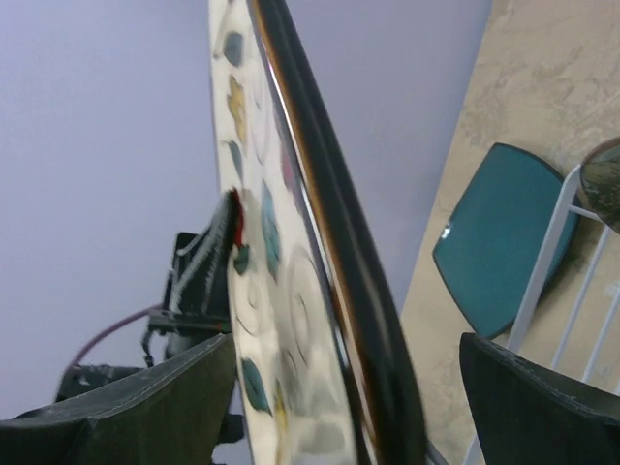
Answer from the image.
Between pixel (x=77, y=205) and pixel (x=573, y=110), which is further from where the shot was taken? Pixel (x=77, y=205) sits farther back.
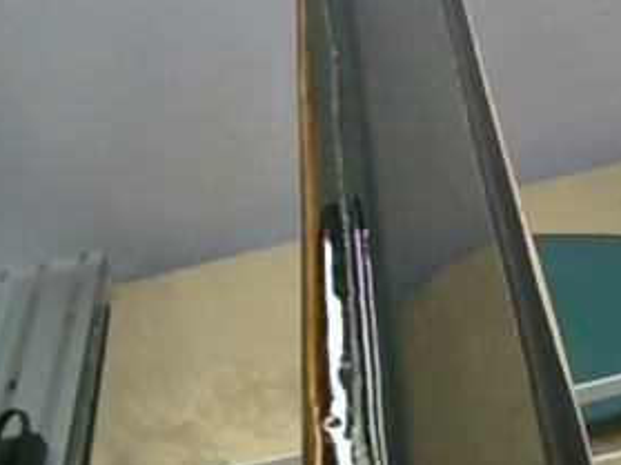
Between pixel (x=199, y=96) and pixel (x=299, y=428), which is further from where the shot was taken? Pixel (x=199, y=96) sits farther back.
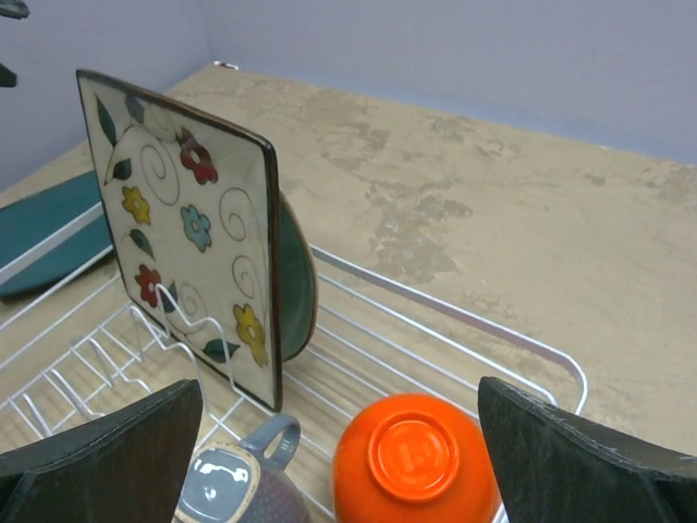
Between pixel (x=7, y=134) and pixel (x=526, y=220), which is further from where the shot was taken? Pixel (x=7, y=134) sits farther back.
